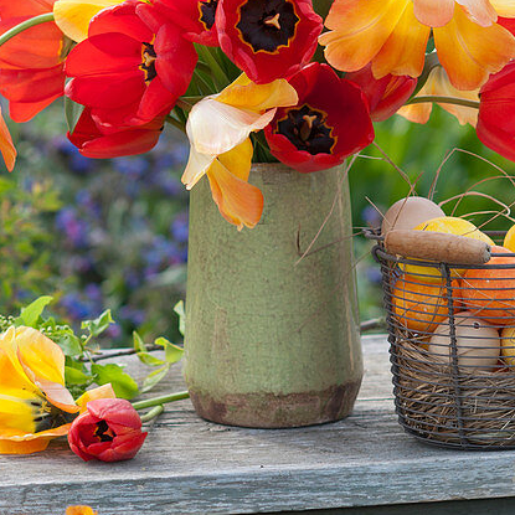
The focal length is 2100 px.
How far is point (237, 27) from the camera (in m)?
1.203
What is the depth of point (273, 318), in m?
1.314
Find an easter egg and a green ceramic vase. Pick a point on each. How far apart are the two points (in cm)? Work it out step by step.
Easter egg: pixel (508, 288), depth ≈ 124.4 cm
Green ceramic vase: pixel (273, 305), depth ≈ 131.4 cm
Difference across the image ≈ 14.1 cm
Depth difference = 131.4 - 124.4 = 7.0 cm
Distance = √(difference across the image² + depth difference²) = √(14.1² + 7.0²) = 15.7 cm
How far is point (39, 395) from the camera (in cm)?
131.4
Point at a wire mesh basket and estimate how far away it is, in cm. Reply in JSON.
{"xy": [487, 338], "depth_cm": 125.0}
